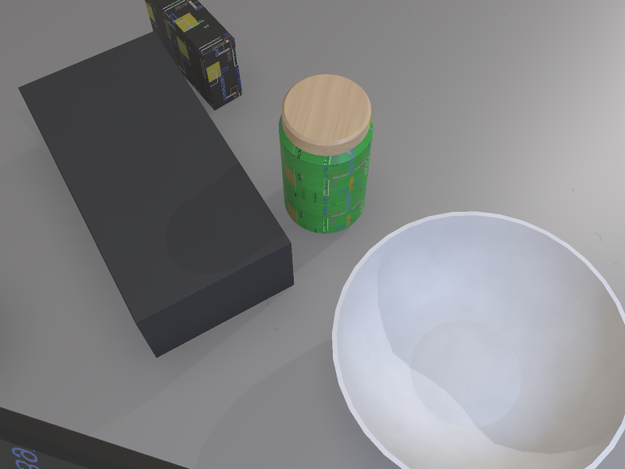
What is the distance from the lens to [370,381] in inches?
18.84

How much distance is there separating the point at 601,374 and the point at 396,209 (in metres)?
0.19

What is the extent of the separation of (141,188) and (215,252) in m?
0.07

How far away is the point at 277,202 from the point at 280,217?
14mm

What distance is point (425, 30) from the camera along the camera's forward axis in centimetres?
65.5

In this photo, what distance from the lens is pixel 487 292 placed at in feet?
1.70

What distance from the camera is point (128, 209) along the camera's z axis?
48.8cm

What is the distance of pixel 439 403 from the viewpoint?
488 millimetres

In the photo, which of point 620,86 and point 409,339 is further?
point 620,86

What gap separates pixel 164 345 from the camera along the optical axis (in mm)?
499

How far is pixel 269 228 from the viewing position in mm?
480

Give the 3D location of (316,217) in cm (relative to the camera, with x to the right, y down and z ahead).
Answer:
(0.3, -1.2, 52.9)

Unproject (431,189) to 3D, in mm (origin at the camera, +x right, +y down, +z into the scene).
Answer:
(95, -36, 574)

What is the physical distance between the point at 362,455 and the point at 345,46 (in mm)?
358

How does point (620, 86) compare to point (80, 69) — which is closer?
point (80, 69)

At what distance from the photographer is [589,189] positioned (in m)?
0.57

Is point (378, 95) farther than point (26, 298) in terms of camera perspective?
Yes
